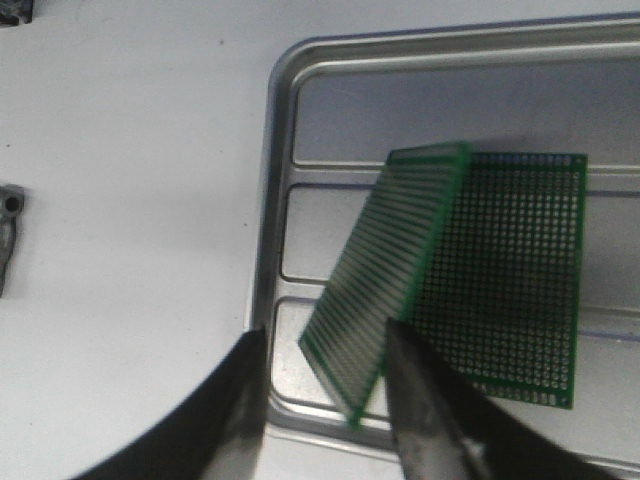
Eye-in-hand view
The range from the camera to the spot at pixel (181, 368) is twenty centimetres.
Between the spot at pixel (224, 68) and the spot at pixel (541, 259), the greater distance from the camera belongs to the spot at pixel (224, 68).
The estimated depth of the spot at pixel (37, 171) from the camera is twenty-four centimetres.
